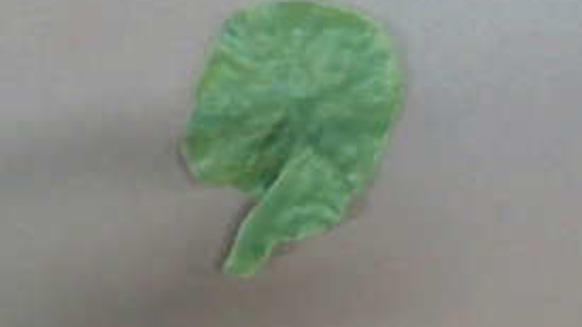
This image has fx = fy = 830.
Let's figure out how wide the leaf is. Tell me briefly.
Just about 9.8 centimetres.
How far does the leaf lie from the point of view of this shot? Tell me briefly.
42.0 centimetres or so.
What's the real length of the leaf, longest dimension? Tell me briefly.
14.7 centimetres or so.
